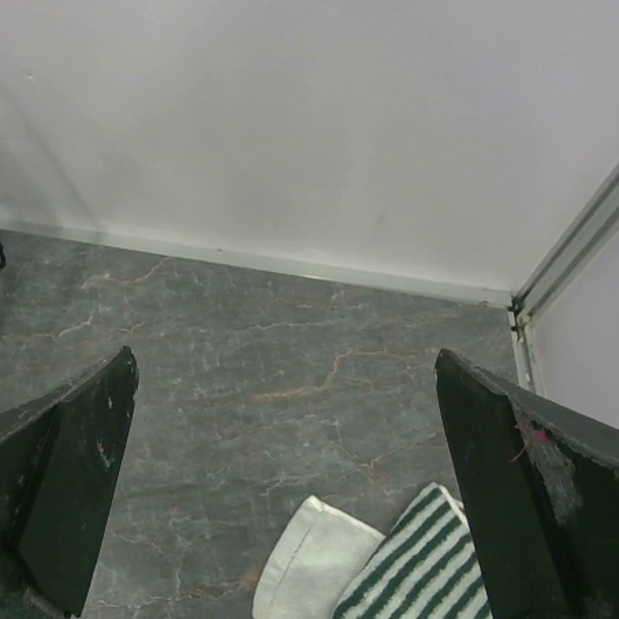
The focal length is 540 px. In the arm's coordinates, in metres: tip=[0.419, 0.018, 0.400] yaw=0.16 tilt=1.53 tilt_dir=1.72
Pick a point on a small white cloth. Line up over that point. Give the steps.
Small white cloth: at (324, 549)
Where the gripper would land: (240, 594)
Error right in the image ≈ 0.071 m
Error up in the image ≈ 0.033 m
Image right, in the arm's axes = (cos(yaw), sin(yaw)) = (cos(0.16), sin(0.16)) = (0.987, 0.159)
Image up, in the arm's axes = (-sin(yaw), cos(yaw)) = (-0.159, 0.987)
Move = error right · image right + error up · image up = 0.071 · (0.987, 0.159) + 0.033 · (-0.159, 0.987) = (0.065, 0.044) m
Goal = tip + move = (0.419, 0.018) + (0.065, 0.044) = (0.484, 0.062) m
Distance to move = √(0.065² + 0.044²) = 0.078 m
Lined up already (within 0.02 m)? 0.078 ≥ 0.02, so no
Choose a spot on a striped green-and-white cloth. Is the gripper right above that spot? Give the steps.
Striped green-and-white cloth: at (424, 571)
Where the gripper would land: (240, 594)
Error right in the image ≈ 0.157 m
Error up in the image ≈ 0.015 m
Image right, in the arm's axes = (cos(yaw), sin(yaw)) = (cos(0.16), sin(0.16)) = (0.987, 0.159)
Image up, in the arm's axes = (-sin(yaw), cos(yaw)) = (-0.159, 0.987)
Move = error right · image right + error up · image up = 0.157 · (0.987, 0.159) + 0.015 · (-0.159, 0.987) = (0.153, 0.040) m
Goal = tip + move = (0.419, 0.018) + (0.153, 0.040) = (0.572, 0.058) m
Distance to move = √(0.153² + 0.040²) = 0.158 m
Lined up (within 0.02 m)? 0.158 ≥ 0.02, so no
